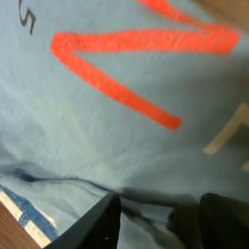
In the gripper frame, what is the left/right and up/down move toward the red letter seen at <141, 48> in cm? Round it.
1 cm to the left and 6 cm up
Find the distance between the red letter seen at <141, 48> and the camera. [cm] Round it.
approximately 7 cm
